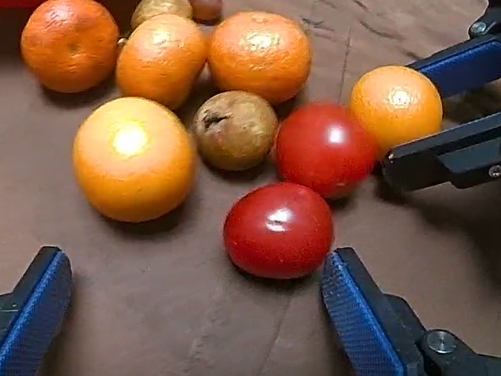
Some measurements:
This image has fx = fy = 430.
- camera to the brown fruit at (234,123) distance pls
- Looks like 0.135 meters.
- How broad is the brown fruit at (234,123)?
- I'd estimate 0.026 meters.
